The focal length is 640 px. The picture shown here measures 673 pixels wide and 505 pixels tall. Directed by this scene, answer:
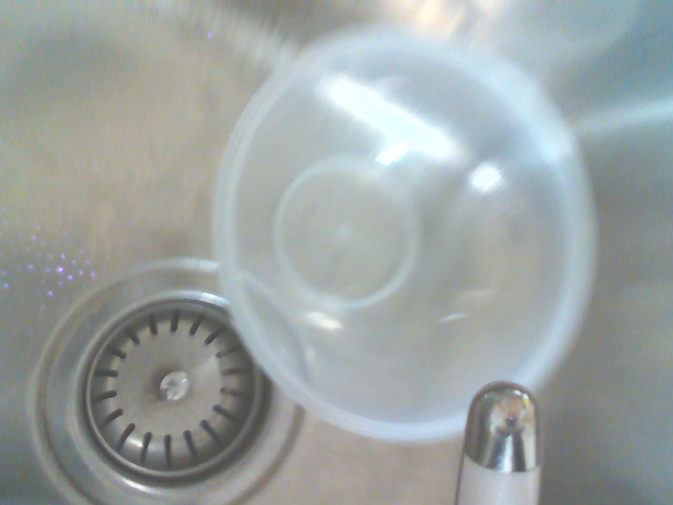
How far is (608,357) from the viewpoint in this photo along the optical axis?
0.27 m

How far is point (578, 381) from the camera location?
0.853ft
